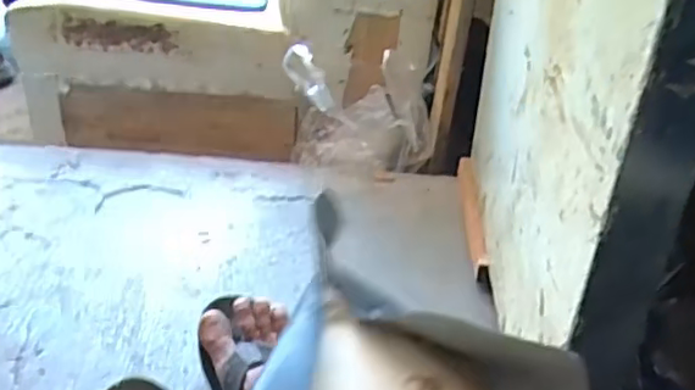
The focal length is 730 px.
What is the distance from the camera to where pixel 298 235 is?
3.344 feet

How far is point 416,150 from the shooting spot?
1.223 m

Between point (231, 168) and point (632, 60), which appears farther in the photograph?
point (231, 168)

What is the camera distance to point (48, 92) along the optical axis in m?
1.294

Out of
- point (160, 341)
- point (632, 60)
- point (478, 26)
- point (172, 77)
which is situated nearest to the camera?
point (632, 60)

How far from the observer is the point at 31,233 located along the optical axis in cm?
100.1

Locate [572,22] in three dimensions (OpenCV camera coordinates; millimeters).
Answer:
(188, -144, 609)

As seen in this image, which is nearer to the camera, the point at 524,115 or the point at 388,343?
the point at 388,343

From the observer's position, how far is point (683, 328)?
0.825 meters

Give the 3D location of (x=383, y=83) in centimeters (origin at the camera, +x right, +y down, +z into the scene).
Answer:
(5.9, -18.3, 119.1)

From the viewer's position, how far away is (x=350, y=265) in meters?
0.976

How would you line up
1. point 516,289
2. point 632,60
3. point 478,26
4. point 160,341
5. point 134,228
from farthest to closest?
1. point 478,26
2. point 134,228
3. point 160,341
4. point 516,289
5. point 632,60

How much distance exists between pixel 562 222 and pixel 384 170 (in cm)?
63.9

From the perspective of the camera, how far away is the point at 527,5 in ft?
2.599

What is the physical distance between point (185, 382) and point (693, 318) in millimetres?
576

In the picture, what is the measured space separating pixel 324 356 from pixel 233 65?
0.969 metres

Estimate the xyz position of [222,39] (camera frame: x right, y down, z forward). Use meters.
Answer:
(-0.219, -0.273, 1.278)

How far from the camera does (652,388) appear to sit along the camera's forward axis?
2.471 feet

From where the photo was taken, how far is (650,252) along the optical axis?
1.692 feet

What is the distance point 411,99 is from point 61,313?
627 millimetres

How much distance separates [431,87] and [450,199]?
8.16 inches

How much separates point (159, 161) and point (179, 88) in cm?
18.0

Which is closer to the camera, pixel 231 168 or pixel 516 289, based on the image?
pixel 516 289
